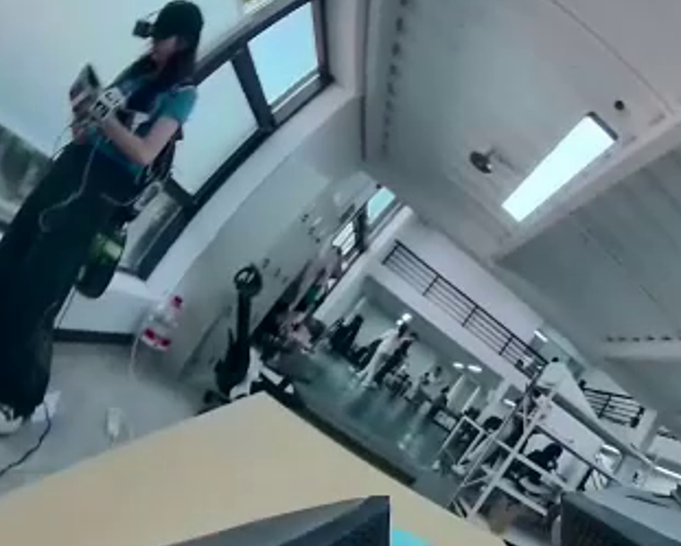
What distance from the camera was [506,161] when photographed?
2.401 meters

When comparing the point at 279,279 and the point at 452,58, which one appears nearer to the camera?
the point at 452,58

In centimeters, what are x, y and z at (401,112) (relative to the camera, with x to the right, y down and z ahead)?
(48.8, -150.4, 301.9)

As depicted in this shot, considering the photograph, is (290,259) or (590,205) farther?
(290,259)

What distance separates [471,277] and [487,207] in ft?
4.738

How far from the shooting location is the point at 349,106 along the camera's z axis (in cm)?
285.1

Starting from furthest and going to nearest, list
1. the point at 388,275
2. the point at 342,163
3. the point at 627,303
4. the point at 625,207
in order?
the point at 388,275 > the point at 342,163 > the point at 627,303 > the point at 625,207

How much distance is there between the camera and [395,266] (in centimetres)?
441.2

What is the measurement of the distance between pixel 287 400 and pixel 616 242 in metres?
2.704

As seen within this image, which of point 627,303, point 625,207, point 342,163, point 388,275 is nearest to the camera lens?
point 625,207

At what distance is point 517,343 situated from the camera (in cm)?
390.5

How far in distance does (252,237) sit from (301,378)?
1065mm

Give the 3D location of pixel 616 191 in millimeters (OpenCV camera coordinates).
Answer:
(1754, -639, 1690)

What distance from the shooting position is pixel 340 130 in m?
3.040

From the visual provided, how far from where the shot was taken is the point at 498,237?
3386 mm

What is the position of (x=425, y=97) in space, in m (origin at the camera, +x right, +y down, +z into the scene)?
(0.607, -1.464, 2.596)

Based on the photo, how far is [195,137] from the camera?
226.6cm

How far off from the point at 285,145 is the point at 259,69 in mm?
608

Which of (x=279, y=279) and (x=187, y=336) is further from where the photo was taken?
(x=279, y=279)

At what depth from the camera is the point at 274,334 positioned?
397.3 centimetres

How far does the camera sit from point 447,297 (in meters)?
4.207

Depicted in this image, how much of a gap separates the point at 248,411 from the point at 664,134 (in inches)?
79.43

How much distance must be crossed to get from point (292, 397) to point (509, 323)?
3.149 metres
